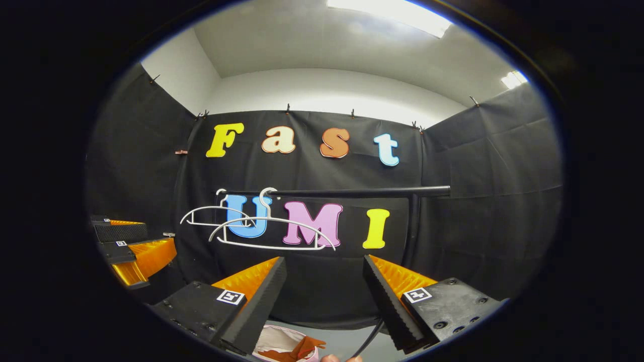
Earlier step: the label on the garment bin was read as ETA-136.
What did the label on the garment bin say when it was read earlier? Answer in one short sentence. The garment bin's label was read as ETA-136.
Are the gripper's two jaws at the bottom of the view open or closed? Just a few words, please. Open, with a gap between them
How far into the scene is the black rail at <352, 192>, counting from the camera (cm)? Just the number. 29.4
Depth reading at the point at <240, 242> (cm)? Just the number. 85.5
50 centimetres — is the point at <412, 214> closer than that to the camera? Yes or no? yes
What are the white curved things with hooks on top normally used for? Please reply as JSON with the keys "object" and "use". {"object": "clothes hangers", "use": "hanging up clothes"}
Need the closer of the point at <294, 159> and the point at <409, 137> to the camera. point at <294, 159>
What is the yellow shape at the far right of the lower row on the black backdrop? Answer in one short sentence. It is a yellow letter I.
